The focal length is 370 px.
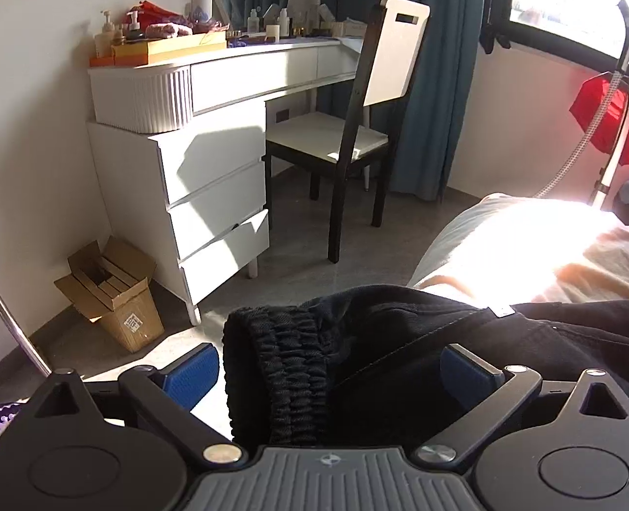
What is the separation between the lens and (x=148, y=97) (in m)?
0.695

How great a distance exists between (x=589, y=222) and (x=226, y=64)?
0.820 m

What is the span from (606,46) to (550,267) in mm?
1544

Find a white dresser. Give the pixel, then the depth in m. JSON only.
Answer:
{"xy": [209, 153], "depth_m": 0.860}

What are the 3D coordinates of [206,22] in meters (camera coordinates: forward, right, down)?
(0.800, -0.295, -0.621)

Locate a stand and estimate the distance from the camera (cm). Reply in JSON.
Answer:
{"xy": [621, 125], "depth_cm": 74.2}

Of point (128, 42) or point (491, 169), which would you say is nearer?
point (128, 42)

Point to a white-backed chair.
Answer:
(365, 115)

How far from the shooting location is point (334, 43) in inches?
42.45

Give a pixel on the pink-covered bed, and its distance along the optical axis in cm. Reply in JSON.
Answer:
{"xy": [596, 262], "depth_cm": 36.0}

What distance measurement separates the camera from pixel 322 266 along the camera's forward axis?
4.499ft

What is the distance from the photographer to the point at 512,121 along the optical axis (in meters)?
1.358

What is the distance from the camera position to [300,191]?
5.839 feet

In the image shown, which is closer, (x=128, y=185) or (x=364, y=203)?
(x=128, y=185)

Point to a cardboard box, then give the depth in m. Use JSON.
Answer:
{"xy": [116, 290], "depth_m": 0.949}

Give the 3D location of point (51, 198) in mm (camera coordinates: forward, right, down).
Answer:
(888, -804, -173)

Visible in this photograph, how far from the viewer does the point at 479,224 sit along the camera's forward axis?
461mm

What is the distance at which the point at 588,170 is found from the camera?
46.66 inches

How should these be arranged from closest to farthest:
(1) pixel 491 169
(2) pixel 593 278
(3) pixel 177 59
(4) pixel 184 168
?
1. (2) pixel 593 278
2. (3) pixel 177 59
3. (4) pixel 184 168
4. (1) pixel 491 169

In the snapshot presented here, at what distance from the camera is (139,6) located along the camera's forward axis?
0.801 metres

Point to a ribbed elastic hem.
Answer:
(288, 369)

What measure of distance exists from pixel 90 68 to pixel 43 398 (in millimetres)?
1070

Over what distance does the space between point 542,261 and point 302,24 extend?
138.1 cm
